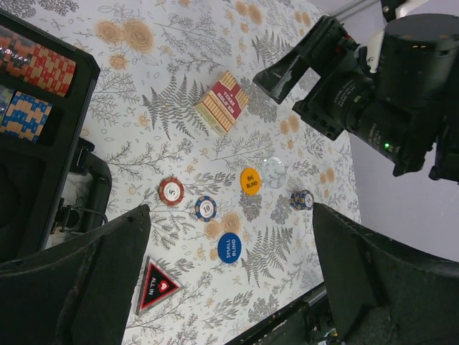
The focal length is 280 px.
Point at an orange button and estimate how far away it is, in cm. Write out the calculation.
Position in the image: (250, 180)
Edge pixels: (251, 167), (251, 195)
Size in the image = 195 - 167 = 28 px
Real size ≈ 5.1 cm
Distance from the camera = focal length × real size / size in the image = 280 × 5.1 / 28 = 51.0 cm
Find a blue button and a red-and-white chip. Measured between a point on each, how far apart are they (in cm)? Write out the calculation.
Blue button: pixel (229, 247), depth ≈ 45.6 cm
Red-and-white chip: pixel (171, 191), depth ≈ 39.7 cm
Difference across the image ≈ 12.5 cm
Depth difference = 45.6 - 39.7 = 5.9 cm
Total distance = √(difference across the image² + depth difference²) = √(12.5² + 5.9²) = 13.8 cm
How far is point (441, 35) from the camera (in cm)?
18.9
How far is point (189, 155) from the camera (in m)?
0.427
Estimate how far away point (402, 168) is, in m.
0.261
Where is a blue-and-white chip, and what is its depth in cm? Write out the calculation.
Position in the image: (206, 208)
Edge pixels: (205, 195), (205, 221)
Size in the image = 221 - 195 = 26 px
Real size ≈ 3.9 cm
Distance from the camera = focal length × real size / size in the image = 280 × 3.9 / 26 = 42.0 cm
